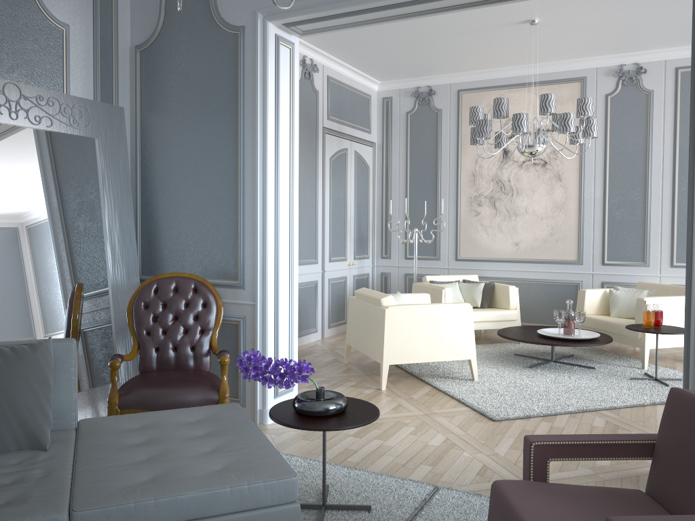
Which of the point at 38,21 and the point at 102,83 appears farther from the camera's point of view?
the point at 102,83

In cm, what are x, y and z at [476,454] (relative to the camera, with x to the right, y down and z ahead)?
(61, 98, 287)

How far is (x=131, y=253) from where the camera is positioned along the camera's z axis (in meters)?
3.52

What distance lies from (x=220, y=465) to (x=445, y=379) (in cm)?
271

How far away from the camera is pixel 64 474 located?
171 centimetres

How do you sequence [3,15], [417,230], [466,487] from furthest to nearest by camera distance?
[417,230], [3,15], [466,487]

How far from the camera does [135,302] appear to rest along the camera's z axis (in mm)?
3199

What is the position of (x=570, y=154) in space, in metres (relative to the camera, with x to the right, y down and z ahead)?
(2.21, -0.95, 5.97)

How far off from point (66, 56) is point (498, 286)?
4.14 metres

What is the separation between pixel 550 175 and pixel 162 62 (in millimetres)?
4025

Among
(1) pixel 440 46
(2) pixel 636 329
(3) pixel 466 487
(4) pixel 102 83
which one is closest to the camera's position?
(3) pixel 466 487

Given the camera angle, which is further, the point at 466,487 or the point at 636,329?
the point at 636,329

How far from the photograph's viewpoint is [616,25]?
4.88 metres

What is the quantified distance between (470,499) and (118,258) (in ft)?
7.52

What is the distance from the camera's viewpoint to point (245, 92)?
130 inches

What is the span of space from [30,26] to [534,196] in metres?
4.70

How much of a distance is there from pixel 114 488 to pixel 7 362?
2.04ft

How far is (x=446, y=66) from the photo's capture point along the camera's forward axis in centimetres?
615

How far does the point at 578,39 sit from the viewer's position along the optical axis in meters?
5.26

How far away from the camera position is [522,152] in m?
4.78

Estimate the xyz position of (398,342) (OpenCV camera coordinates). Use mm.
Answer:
(342, 628, 4067)

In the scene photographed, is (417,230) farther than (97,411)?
Yes

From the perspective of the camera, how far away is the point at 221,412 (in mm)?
2301
